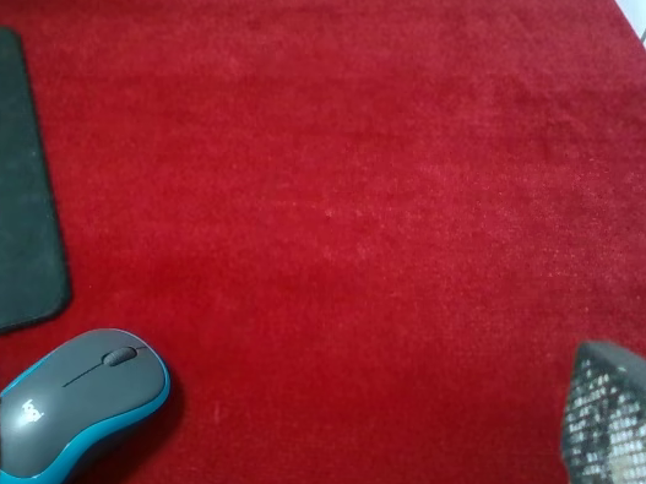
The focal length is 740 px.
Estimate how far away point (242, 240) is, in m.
0.448
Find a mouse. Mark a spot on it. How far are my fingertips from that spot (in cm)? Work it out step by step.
Where the fingertips would meet: pixel (273, 397), depth ≈ 12.0 cm
Mouse: pixel (79, 408), depth ≈ 34.6 cm
Forward = object depth − fingertip depth = 34.6 − 12.0 = 22.6 cm
Right of the fingertips ≈ -8.5 cm
Down from the fingertips ≈ 6.1 cm
Straight-line distance = √(forward² + right² + down²) = √(22.6² + (-8.5)² + 6.1²) = 24.9 cm
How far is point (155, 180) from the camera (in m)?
0.480
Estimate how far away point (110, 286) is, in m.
0.430
